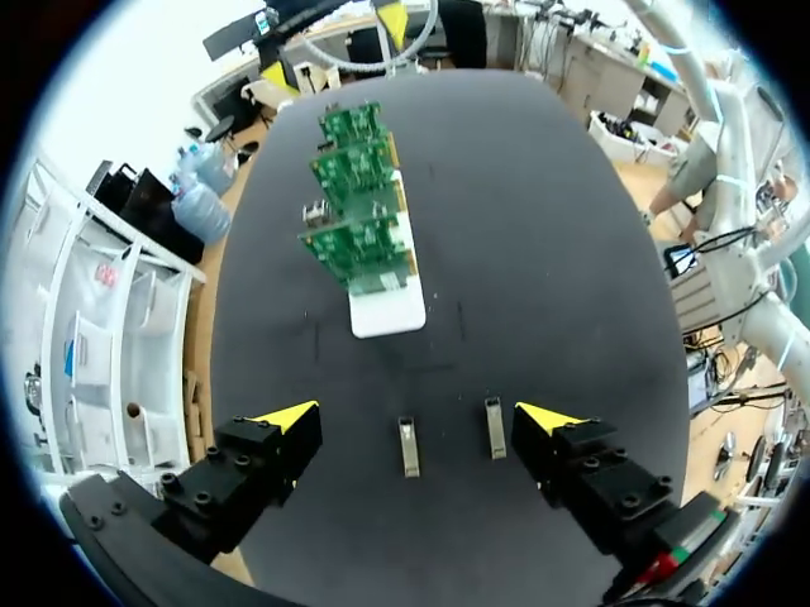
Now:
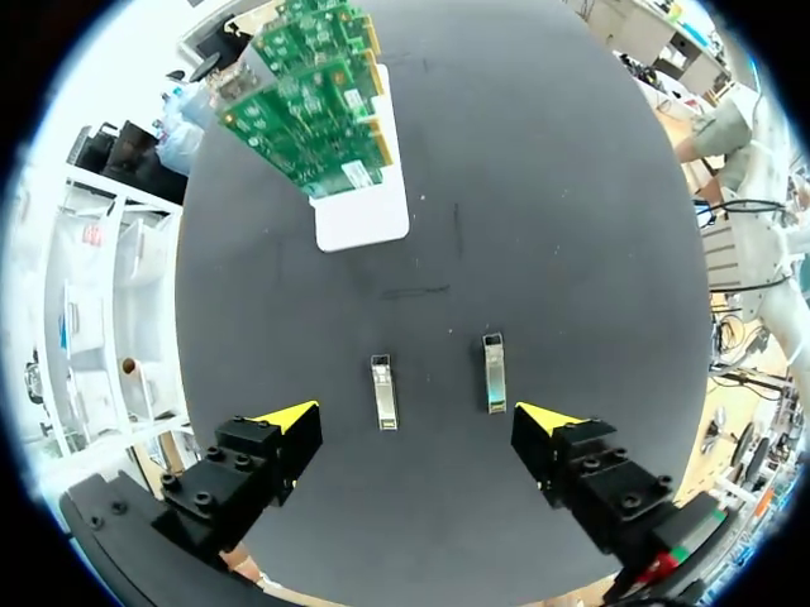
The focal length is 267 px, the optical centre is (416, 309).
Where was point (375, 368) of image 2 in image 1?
[401, 427]
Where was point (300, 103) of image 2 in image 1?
[362, 237]
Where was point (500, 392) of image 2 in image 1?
[501, 443]
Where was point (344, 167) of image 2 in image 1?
[382, 276]
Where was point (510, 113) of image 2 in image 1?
[502, 215]
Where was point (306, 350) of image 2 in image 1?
[342, 415]
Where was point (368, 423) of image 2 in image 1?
[394, 472]
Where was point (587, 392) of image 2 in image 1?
hidden
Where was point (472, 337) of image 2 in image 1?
[477, 402]
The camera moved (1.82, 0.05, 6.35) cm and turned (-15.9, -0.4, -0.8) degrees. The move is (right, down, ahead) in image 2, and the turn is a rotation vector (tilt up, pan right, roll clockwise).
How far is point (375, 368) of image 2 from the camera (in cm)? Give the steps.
Same point in image 1: (401, 427)
Lens distortion: too large to triangulate
Depth by eye ≈ 20.4 cm
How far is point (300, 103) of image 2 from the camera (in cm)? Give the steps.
Same point in image 1: (362, 237)
Lens distortion: too large to triangulate
Depth by eye ≈ 8.3 cm
